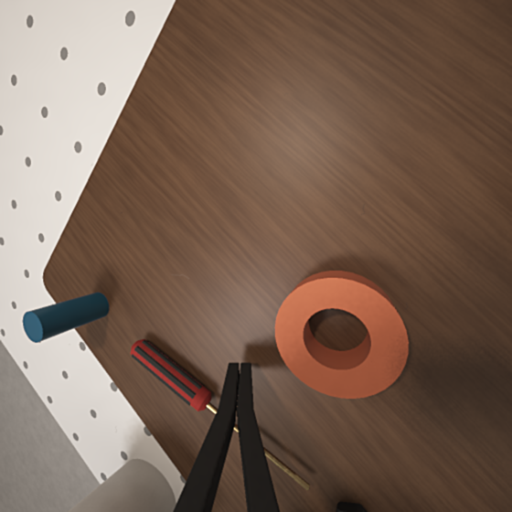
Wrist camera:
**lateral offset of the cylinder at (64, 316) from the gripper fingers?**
0.128 m left

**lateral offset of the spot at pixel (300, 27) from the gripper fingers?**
0.033 m right

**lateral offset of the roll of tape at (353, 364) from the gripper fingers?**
0.059 m right

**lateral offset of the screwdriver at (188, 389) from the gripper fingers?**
0.037 m left

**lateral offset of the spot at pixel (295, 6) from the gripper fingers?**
0.030 m right

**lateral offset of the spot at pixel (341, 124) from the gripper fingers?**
0.054 m right

